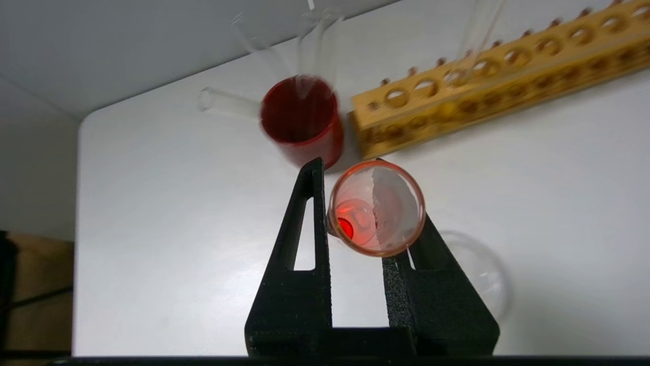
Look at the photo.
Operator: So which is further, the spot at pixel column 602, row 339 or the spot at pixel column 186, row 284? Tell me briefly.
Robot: The spot at pixel column 186, row 284 is further away.
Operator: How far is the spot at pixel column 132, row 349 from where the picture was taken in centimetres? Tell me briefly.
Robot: The camera is 37.4 cm from the spot at pixel column 132, row 349.
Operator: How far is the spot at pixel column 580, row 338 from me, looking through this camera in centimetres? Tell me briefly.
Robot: Close to 29.6 cm.
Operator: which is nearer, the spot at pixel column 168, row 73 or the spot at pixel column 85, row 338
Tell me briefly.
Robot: The nearer one is the spot at pixel column 85, row 338.
